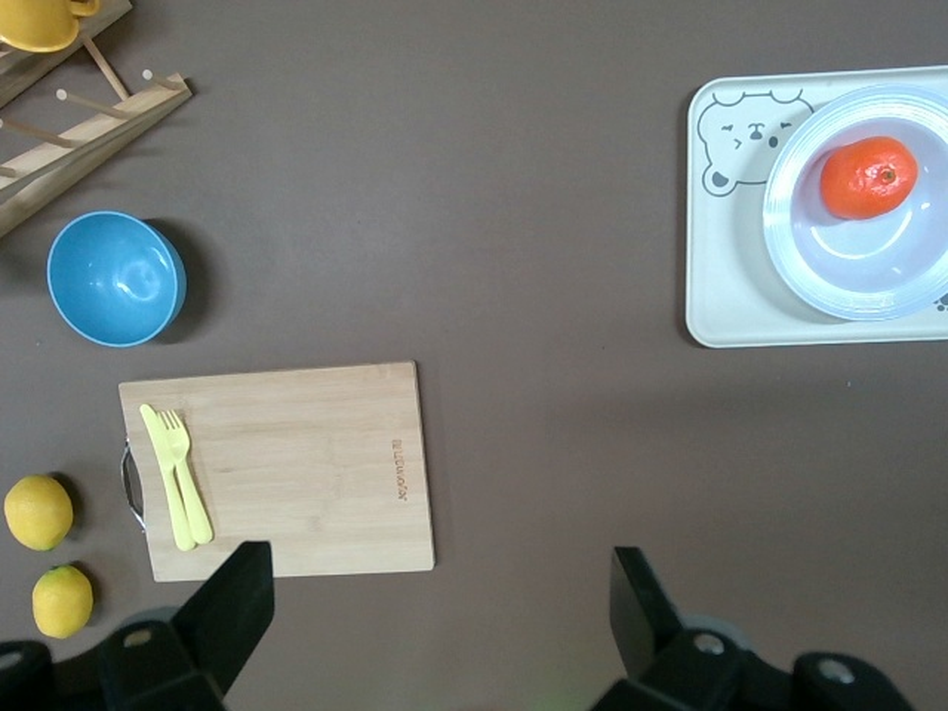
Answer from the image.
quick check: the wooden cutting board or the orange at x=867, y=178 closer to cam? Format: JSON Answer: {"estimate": "orange"}
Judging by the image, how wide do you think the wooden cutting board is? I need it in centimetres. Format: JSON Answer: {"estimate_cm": 32.5}
